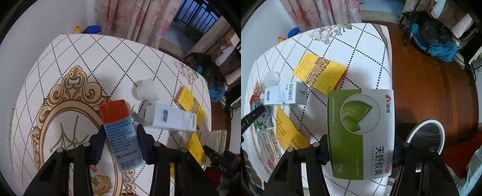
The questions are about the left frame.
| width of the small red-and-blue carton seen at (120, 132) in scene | 3.3 cm. |
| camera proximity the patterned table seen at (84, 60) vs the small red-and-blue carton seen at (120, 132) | The small red-and-blue carton. |
